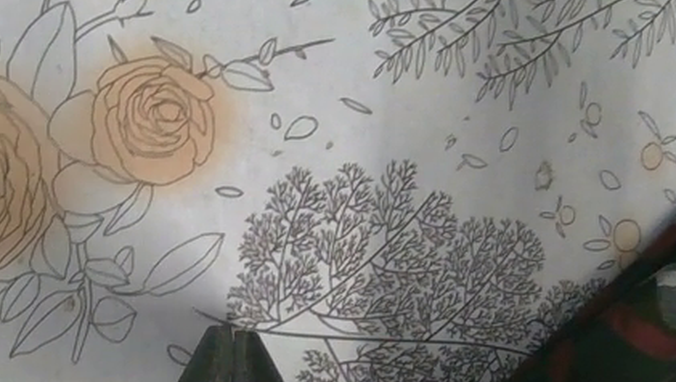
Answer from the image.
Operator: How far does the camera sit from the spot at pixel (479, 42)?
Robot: approx. 180 millimeters
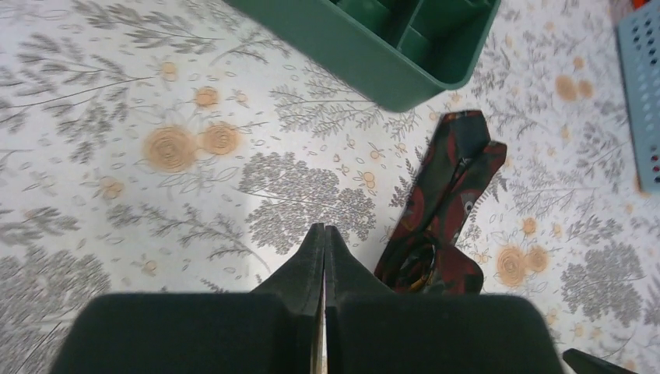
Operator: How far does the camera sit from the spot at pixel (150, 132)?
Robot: approx. 269 millimeters
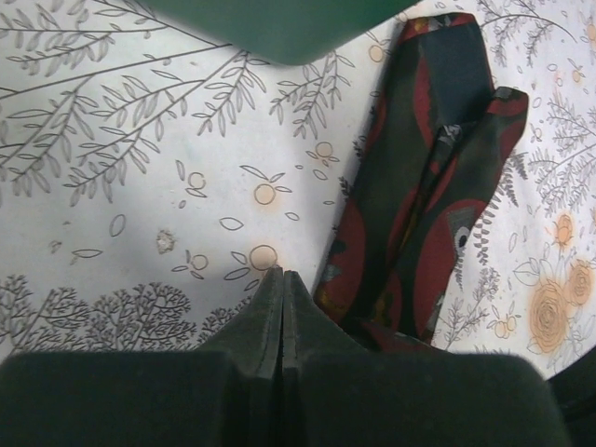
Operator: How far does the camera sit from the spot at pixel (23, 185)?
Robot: approx. 114 millimeters
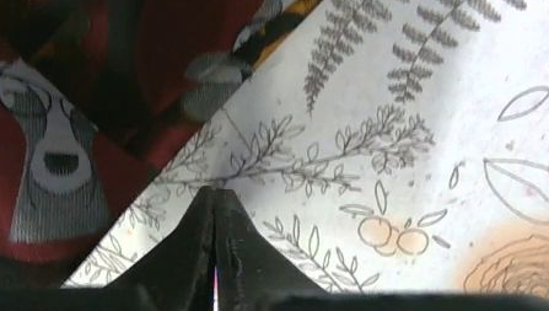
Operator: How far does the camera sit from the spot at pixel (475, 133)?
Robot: approx. 137 millimeters
